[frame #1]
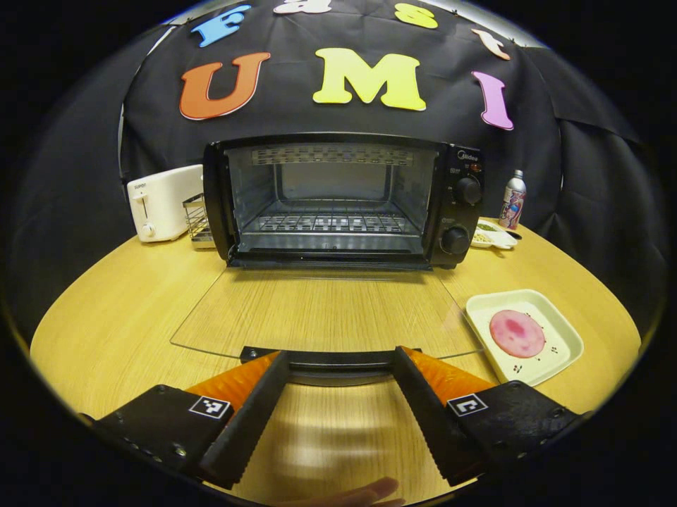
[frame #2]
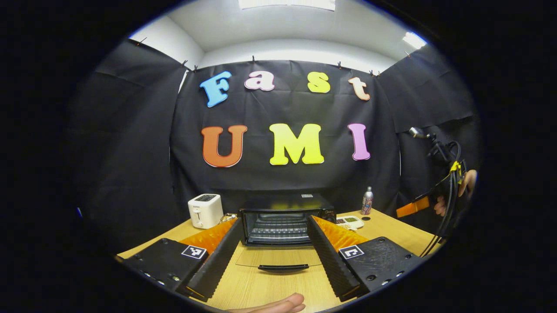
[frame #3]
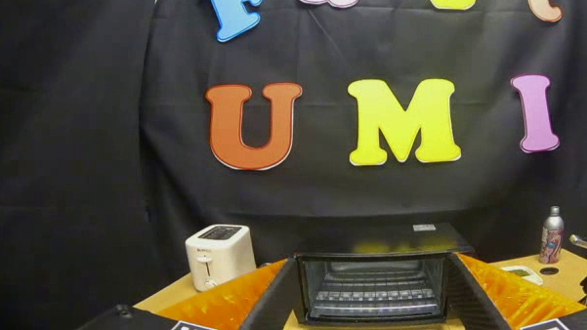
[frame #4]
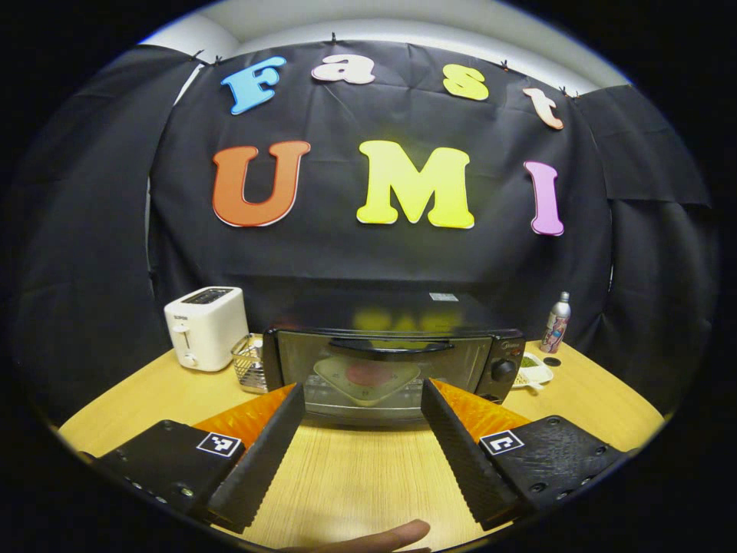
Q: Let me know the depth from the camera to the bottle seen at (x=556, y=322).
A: 472 mm
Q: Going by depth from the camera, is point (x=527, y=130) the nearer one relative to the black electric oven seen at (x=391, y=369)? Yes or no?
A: No
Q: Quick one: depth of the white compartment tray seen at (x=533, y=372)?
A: 391 mm
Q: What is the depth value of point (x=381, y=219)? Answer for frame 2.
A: 498 mm
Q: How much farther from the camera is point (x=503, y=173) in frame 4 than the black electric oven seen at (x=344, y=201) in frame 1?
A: 177 mm
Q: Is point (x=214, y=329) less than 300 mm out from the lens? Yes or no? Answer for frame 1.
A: Yes
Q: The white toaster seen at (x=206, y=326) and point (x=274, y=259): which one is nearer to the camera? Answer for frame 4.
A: The white toaster seen at (x=206, y=326)
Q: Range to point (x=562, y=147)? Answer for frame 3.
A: 729 mm
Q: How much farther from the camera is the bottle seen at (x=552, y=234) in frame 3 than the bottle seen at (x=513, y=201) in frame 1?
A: 134 mm
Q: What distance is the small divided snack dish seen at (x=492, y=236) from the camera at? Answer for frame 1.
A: 378 mm
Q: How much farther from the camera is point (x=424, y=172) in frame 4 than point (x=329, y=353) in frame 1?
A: 470 mm
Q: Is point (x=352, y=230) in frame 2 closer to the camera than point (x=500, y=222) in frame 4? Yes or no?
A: Yes
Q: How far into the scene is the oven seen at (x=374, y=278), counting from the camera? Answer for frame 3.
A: 654 mm
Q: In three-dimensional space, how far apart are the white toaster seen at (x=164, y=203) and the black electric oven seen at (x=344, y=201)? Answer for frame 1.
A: 364 mm
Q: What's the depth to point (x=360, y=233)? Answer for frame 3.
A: 624 mm
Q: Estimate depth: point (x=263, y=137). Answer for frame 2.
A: 840 mm
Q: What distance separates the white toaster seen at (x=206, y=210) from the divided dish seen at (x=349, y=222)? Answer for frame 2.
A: 661 mm
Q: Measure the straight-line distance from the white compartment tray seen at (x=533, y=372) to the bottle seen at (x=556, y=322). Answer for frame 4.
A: 178 mm
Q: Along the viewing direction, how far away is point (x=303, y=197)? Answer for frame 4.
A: 611 mm
